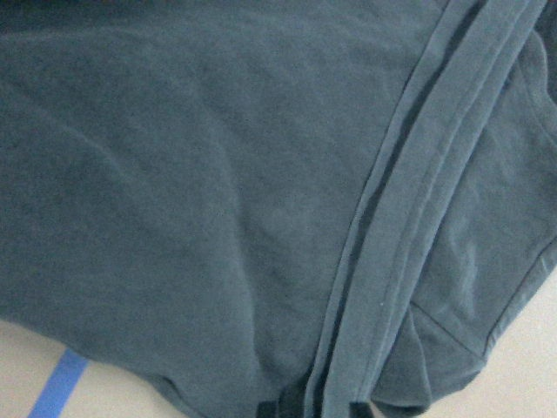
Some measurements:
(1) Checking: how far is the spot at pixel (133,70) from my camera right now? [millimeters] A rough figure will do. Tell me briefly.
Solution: Maybe 152 millimetres.
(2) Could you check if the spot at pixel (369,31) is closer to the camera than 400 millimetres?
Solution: yes
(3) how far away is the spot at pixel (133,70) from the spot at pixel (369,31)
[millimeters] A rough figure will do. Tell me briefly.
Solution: Just about 109 millimetres.
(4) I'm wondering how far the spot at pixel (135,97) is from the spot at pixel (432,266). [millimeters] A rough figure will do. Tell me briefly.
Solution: Approximately 154 millimetres.
